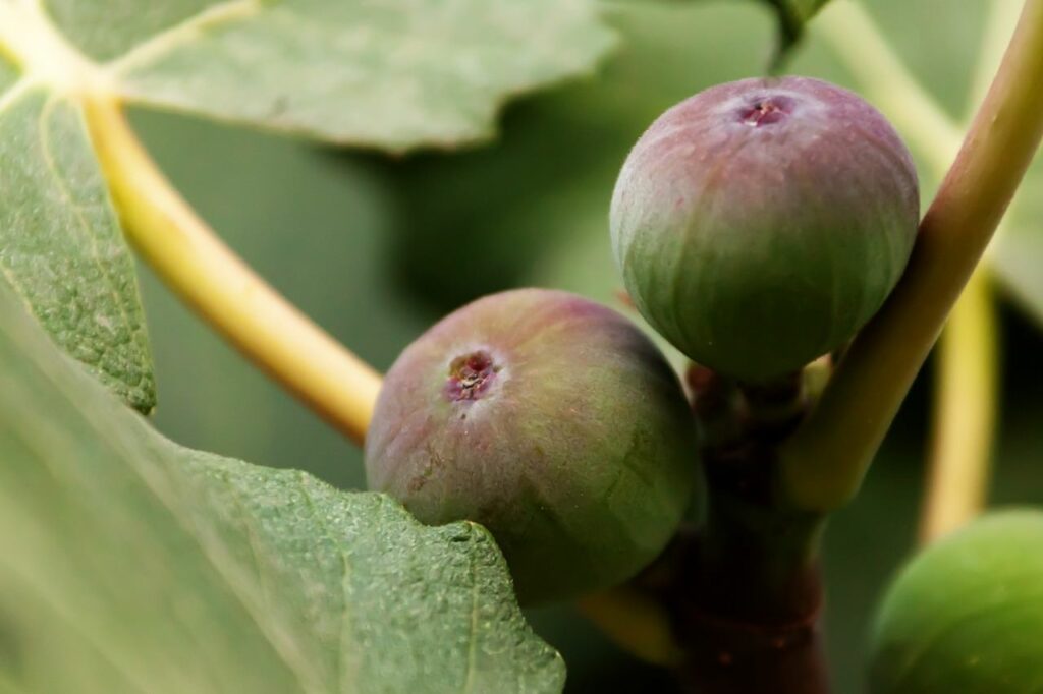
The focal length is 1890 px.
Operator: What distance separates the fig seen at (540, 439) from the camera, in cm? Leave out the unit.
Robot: 23
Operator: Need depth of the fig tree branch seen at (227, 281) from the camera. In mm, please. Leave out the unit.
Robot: 286
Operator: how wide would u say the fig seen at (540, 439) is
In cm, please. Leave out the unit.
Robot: 4
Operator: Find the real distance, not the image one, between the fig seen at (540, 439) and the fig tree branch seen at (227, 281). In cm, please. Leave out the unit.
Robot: 8
